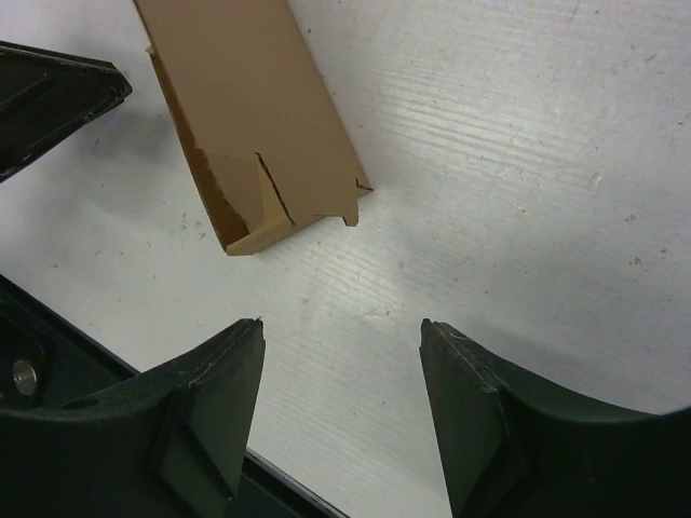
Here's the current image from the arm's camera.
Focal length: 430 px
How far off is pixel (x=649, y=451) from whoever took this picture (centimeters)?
Seen from the camera, pixel (x=649, y=451) lies at a depth of 4.2 cm.
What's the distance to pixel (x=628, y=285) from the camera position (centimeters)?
The distance between the lens and pixel (x=628, y=285) is 17.8 cm.
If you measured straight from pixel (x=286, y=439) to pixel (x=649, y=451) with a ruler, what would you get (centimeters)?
A string stretched from pixel (x=286, y=439) to pixel (x=649, y=451) would measure 24.0 cm.
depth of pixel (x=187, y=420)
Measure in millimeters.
Seen from the camera, pixel (x=187, y=420) lies at a depth of 76 mm.
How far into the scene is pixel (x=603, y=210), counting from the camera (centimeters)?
Pixel (x=603, y=210) has a depth from the camera of 17.9 cm.
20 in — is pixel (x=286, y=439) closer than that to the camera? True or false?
true
